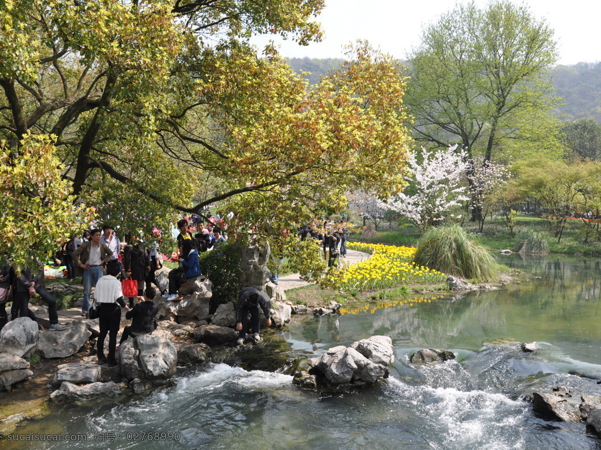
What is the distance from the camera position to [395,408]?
6.77 m

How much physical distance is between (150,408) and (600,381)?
7084mm

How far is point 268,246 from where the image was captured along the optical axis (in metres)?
10.7

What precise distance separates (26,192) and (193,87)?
15.1ft

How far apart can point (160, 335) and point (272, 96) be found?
5.33 meters

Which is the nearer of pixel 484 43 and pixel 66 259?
pixel 66 259

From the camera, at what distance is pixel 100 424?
5.98 meters

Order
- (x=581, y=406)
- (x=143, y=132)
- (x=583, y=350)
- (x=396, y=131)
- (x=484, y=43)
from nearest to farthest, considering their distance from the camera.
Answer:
(x=581, y=406), (x=143, y=132), (x=583, y=350), (x=396, y=131), (x=484, y=43)

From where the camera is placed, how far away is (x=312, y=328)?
10.9m

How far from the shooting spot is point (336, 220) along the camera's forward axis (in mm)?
25585

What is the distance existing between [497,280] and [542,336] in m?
7.59

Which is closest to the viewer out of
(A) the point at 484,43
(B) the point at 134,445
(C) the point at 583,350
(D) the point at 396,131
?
(B) the point at 134,445

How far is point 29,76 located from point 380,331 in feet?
28.0

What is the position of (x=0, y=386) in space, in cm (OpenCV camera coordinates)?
(-438, 237, 667)

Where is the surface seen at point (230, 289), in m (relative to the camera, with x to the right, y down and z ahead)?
(-1.69, 1.55, 11.00)

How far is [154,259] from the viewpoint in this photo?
11.7m

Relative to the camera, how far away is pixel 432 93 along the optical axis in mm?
35893

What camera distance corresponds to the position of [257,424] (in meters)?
6.23

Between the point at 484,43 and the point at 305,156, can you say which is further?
the point at 484,43

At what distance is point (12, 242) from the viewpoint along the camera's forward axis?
18.3ft

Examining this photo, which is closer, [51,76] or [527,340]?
[527,340]

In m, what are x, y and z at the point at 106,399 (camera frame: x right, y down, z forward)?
(-2.85, 2.56, 6.71)

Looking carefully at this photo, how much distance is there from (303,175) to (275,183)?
568 mm
